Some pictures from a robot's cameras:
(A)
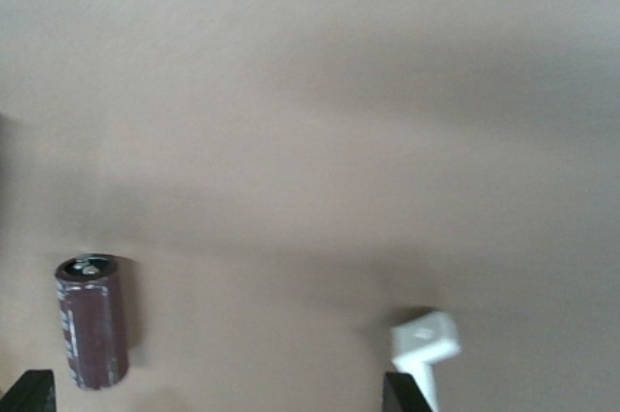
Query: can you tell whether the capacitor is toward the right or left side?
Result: left
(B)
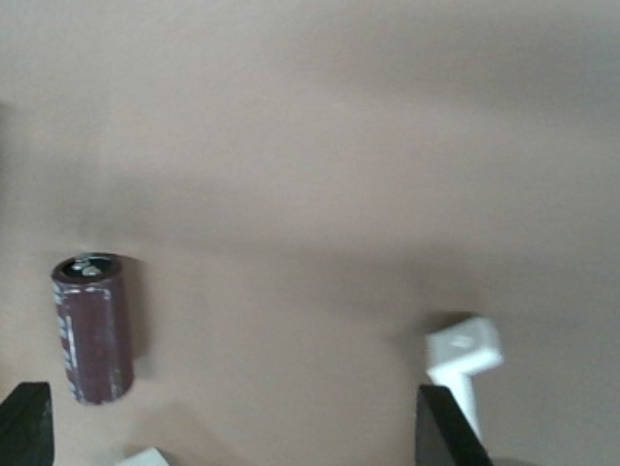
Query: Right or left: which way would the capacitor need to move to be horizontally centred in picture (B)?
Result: right
